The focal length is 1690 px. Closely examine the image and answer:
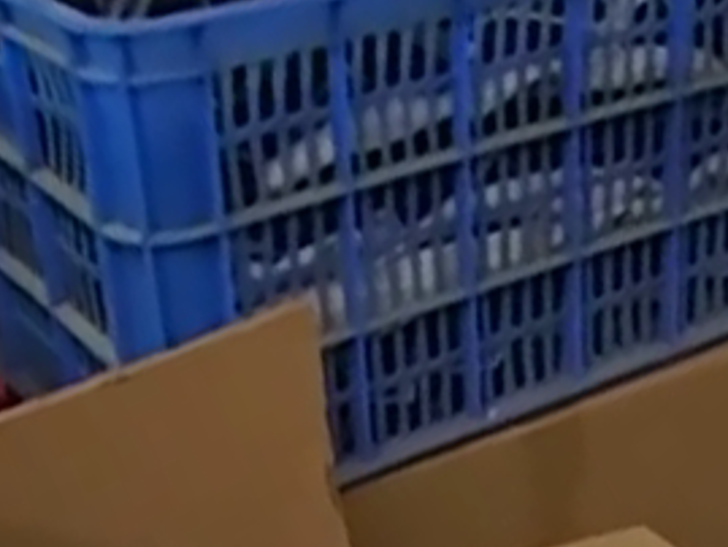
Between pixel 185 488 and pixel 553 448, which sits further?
pixel 553 448

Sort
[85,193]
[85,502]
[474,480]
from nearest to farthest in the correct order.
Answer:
[85,502], [85,193], [474,480]

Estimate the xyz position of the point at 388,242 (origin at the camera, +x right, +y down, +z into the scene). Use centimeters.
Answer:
(1.4, -1.7, 95.2)

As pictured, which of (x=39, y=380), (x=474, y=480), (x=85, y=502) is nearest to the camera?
(x=85, y=502)

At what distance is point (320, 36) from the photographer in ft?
2.874

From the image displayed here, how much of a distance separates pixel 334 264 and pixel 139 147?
0.149 metres

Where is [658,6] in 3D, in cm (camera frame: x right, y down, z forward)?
(17.4, -15.7, 99.4)

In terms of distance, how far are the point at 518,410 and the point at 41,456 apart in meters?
0.367

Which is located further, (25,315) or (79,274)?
(25,315)

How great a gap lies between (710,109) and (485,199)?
169 mm

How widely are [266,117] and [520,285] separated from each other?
0.213 m

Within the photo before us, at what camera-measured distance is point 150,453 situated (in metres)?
0.791

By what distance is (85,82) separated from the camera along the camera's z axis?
0.850m

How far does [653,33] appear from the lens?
3.280 feet

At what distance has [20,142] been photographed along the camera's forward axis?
976 millimetres

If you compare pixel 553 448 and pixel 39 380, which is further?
pixel 39 380

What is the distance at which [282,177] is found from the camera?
90.6 cm

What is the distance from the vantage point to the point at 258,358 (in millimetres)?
817

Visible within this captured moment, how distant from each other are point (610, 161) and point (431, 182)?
0.130 m

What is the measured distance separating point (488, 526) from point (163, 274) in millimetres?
297

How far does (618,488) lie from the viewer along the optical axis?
109.7 cm

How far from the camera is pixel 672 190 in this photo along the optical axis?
3.446ft

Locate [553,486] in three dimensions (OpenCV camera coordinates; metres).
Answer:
(0.121, 0.135, 1.067)
